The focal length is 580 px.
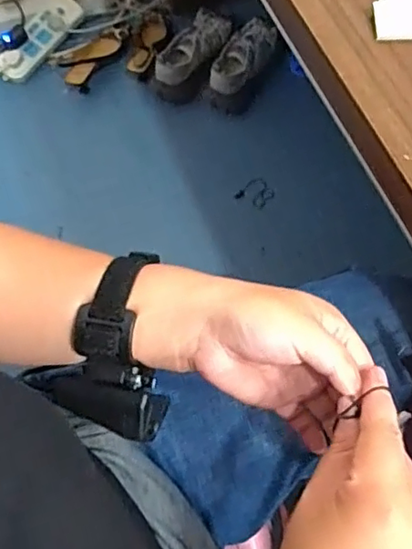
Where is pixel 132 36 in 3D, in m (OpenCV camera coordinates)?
(-0.168, -0.550, 1.331)

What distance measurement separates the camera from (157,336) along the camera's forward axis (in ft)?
1.15

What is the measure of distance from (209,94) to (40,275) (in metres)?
1.00

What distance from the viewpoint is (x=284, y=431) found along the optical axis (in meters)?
0.47

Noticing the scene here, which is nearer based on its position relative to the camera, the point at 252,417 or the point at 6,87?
the point at 252,417

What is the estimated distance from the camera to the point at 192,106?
4.222ft

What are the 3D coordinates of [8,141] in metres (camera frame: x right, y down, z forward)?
(-0.433, -0.297, 1.327)

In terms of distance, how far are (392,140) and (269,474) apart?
0.28 meters

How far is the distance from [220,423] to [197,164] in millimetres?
861

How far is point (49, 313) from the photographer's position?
14.00 inches

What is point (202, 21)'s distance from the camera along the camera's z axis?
4.325 ft

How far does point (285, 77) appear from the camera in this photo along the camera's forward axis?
1.23m

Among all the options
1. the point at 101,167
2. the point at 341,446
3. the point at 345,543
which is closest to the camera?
the point at 345,543

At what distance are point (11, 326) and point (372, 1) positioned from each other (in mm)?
350

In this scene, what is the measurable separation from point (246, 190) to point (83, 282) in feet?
2.87

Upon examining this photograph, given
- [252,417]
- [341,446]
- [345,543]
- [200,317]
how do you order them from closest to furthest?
1. [345,543]
2. [341,446]
3. [200,317]
4. [252,417]

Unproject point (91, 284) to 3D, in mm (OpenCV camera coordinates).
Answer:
(-68, 5, 362)

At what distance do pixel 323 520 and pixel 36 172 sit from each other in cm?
115.8

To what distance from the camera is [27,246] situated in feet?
1.26

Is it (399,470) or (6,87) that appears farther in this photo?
(6,87)

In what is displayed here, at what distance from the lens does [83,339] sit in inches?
13.99

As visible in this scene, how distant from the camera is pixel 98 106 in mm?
1321

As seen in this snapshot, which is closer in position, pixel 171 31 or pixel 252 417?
pixel 252 417
